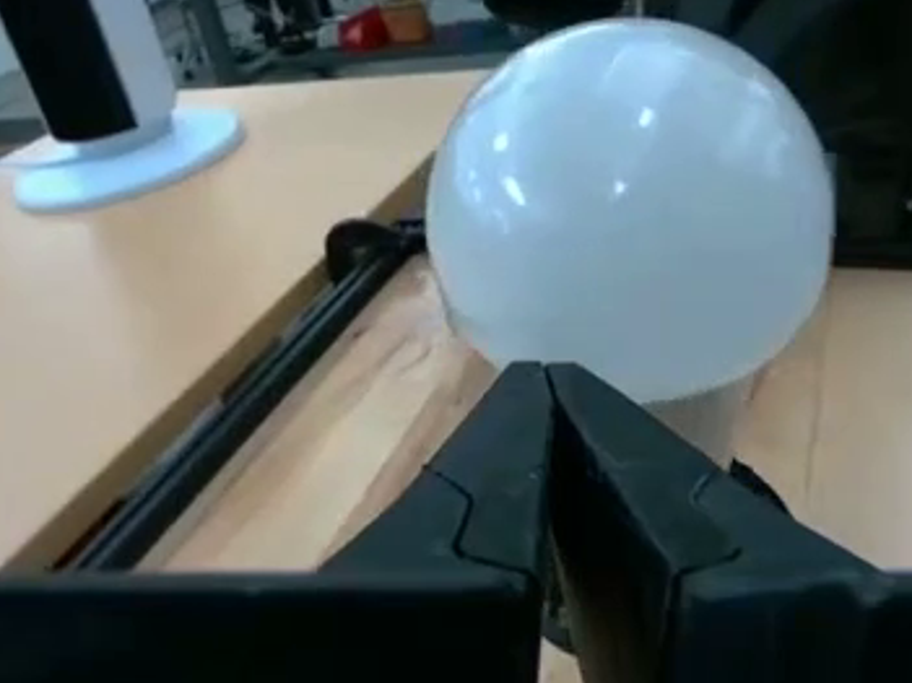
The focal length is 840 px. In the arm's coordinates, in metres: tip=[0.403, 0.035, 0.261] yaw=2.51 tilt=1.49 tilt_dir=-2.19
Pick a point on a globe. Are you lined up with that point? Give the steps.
Globe: at (632, 203)
Where the gripper would land, going straight down: below the image
Offset right in the image ~ 0.016 m
Offset up in the image ~ 0.019 m
Image right, in the arm's axes = (cos(yaw), sin(yaw)) = (cos(2.51), sin(2.51)) = (-0.807, 0.590)
Image up, in the arm's axes = (-sin(yaw), cos(yaw)) = (-0.590, -0.807)
Move = offset right * image right + offset up * image up = 0.016 * (-0.807, 0.590) + 0.019 * (-0.590, -0.807) = (-0.024, -0.006) m
New position = tip + move = (0.403, 0.035) + (-0.024, -0.006) = (0.379, 0.029) m
Distance to move = sqrt((-0.024)**2 + (-0.006)**2) = 0.025 m
Lined up (within 0.02 m)? 0.025 >= 0.02, so no
